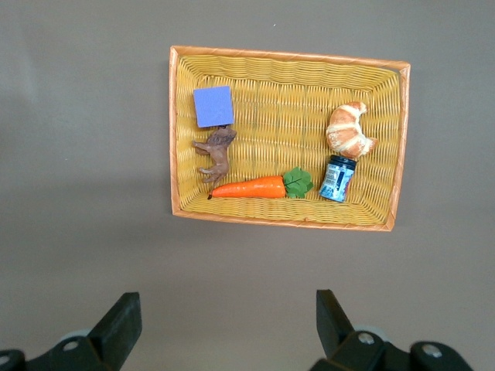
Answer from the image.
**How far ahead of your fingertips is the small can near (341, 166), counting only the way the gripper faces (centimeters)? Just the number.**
36.9

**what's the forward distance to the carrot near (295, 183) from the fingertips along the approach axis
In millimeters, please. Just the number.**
380

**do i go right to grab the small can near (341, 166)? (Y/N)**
Y

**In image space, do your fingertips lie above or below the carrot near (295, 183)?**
below

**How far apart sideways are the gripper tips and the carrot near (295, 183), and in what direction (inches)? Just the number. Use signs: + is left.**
-3.8

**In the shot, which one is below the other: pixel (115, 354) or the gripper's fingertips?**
pixel (115, 354)

